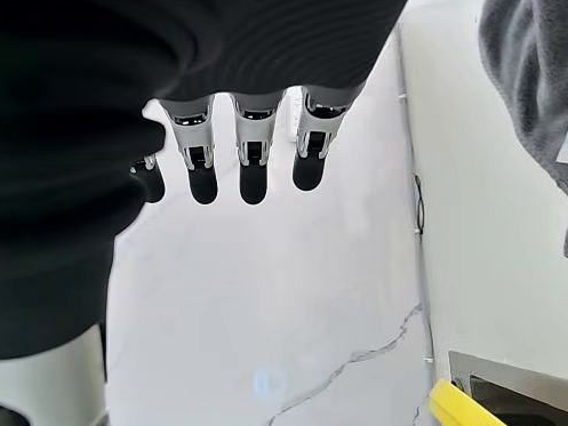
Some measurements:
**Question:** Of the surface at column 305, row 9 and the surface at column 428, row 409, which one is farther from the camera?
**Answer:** surface at column 428, row 409

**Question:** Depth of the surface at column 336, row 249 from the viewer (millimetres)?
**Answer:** 643

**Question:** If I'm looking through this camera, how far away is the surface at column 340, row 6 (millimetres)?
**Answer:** 74

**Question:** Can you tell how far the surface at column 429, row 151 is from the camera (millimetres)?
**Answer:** 607

